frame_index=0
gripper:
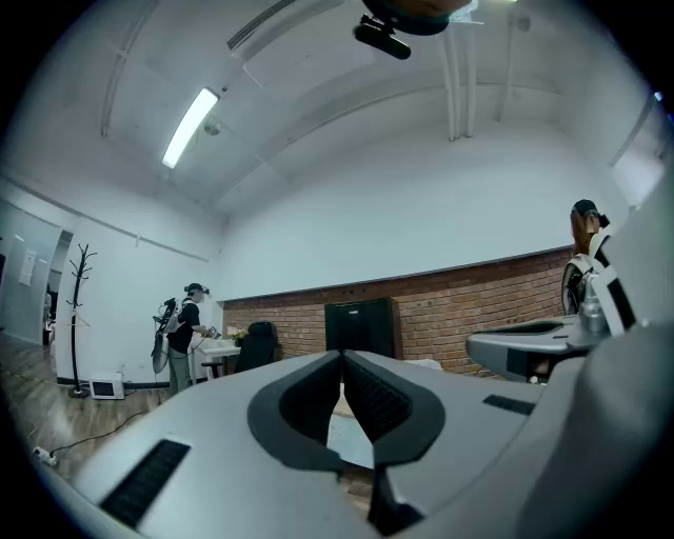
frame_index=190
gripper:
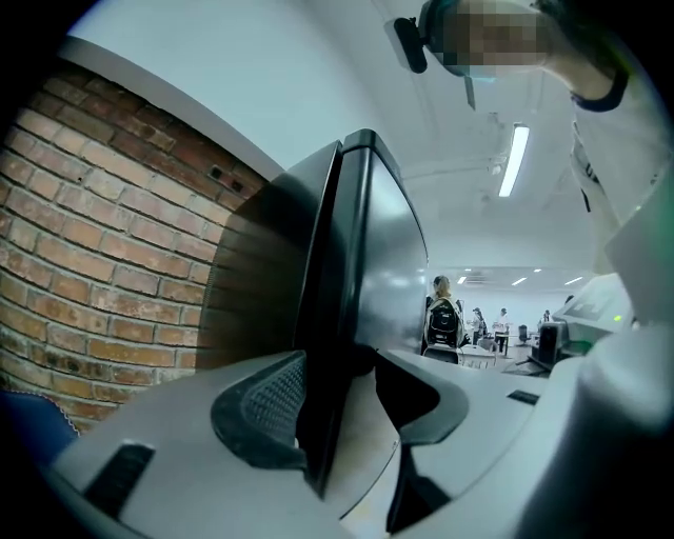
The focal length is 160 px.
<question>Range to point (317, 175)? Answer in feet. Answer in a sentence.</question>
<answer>The distance from the camera to point (317, 175) is 0.5 ft.</answer>
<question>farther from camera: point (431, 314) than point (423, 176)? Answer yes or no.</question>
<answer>no</answer>
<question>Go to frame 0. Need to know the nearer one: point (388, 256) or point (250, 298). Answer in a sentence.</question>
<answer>Of point (250, 298) and point (388, 256), the one nearer the lens is point (388, 256).</answer>
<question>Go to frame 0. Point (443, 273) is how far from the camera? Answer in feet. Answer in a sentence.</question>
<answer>Point (443, 273) lies at roughly 3.7 ft from the camera.</answer>
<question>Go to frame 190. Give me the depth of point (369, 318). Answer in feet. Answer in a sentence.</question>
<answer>Point (369, 318) is at a depth of 0.4 ft.</answer>
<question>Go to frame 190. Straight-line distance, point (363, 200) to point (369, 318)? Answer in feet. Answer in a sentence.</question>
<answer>The actual distance between point (363, 200) and point (369, 318) is close to 0.3 ft.</answer>
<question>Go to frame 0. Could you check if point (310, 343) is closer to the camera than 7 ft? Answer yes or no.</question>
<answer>yes</answer>
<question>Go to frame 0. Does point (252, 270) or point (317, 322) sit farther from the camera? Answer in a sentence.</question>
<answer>Looking at point (252, 270) and point (317, 322), the one further back is point (252, 270).</answer>
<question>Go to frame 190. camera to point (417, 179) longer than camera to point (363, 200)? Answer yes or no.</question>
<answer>yes</answer>
